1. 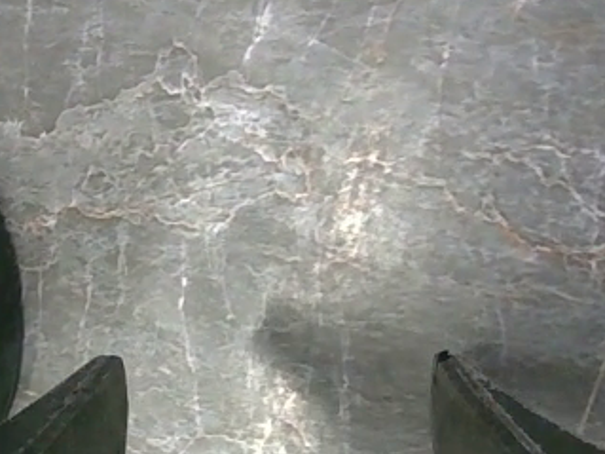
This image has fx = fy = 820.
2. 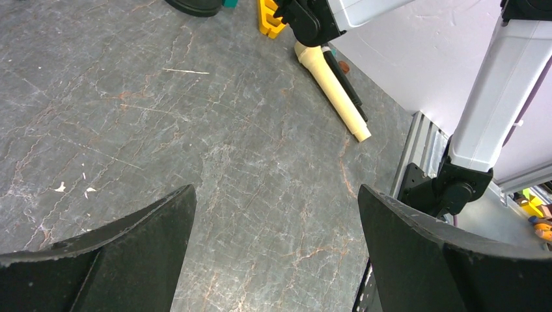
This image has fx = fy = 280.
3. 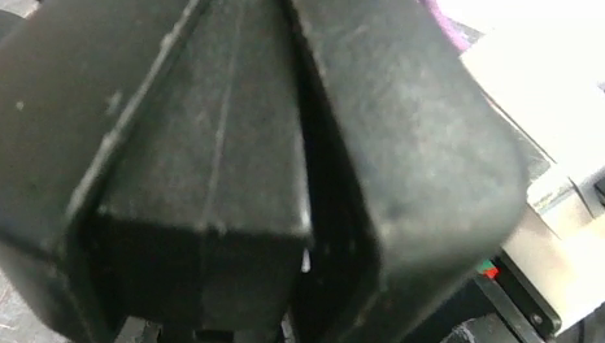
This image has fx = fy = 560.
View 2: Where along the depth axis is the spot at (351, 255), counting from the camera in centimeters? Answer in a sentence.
Judging by eye, the spot at (351, 255) is 40.2 cm from the camera.
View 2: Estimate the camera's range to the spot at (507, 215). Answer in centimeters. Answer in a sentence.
From where the picture was taken, the spot at (507, 215) is about 66.7 cm away.
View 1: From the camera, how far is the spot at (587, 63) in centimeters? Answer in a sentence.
The estimated depth of the spot at (587, 63) from the camera is 14.3 cm.
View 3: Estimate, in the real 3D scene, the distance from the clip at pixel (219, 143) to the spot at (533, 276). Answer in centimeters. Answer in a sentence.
The spot at (533, 276) lies at a distance from the clip at pixel (219, 143) of about 13.4 cm.
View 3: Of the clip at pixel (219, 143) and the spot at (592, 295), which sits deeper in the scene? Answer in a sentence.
In terms of distance to the camera, between the clip at pixel (219, 143) and the spot at (592, 295) the larger belongs to the spot at (592, 295).
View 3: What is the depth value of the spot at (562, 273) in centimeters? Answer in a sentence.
The spot at (562, 273) appears at a camera distance of 15.5 cm.
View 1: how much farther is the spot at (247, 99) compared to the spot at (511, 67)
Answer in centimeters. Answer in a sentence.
Along the optical axis, the spot at (247, 99) is offset behind the spot at (511, 67) by 2.3 cm.
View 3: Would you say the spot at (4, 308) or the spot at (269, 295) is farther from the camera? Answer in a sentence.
Between the spot at (4, 308) and the spot at (269, 295), the more distant from the lens is the spot at (4, 308).
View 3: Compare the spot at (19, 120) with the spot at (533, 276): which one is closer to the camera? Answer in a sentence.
Measured from the camera, the closer of the spot at (19, 120) and the spot at (533, 276) is the spot at (19, 120).
